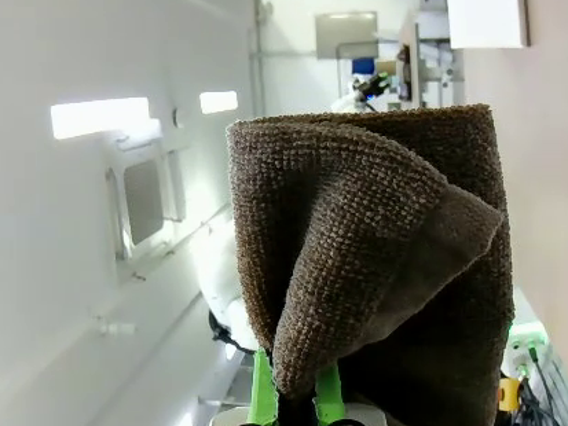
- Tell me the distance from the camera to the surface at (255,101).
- Around 578 cm
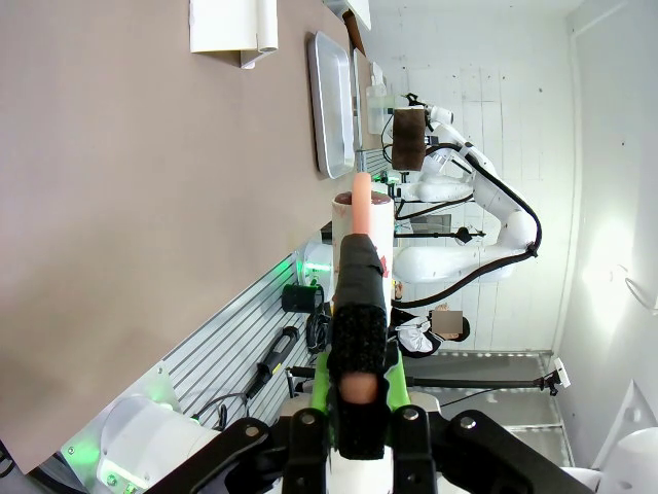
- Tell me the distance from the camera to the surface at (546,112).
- Around 321 cm
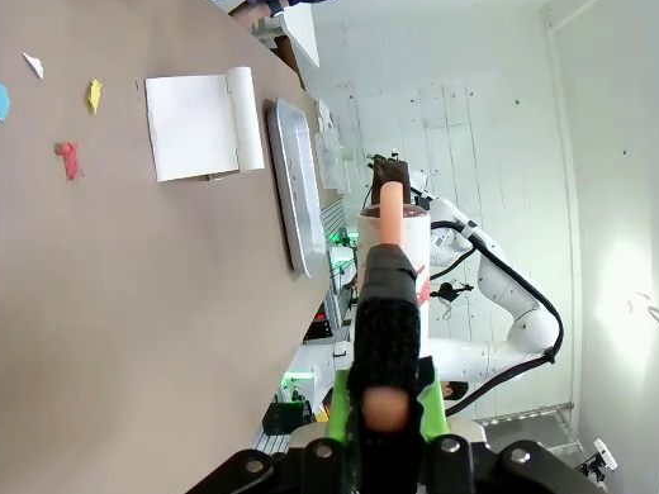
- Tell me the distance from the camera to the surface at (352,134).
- Around 395 cm
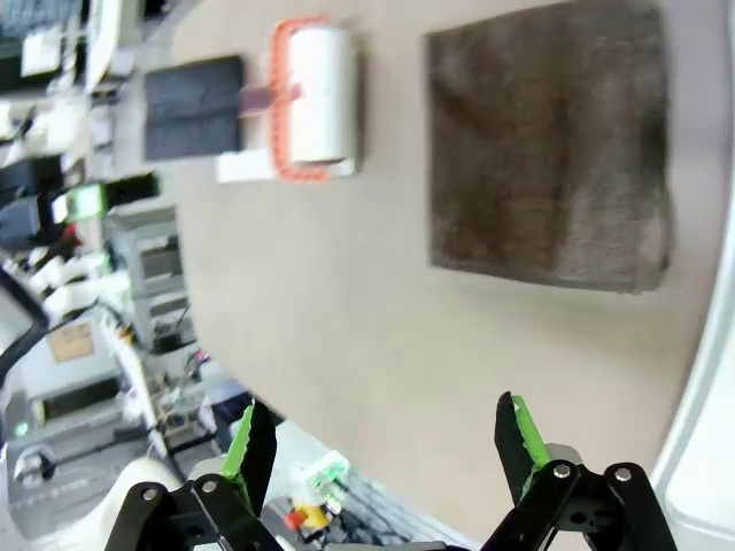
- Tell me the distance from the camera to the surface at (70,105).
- Around 374 cm
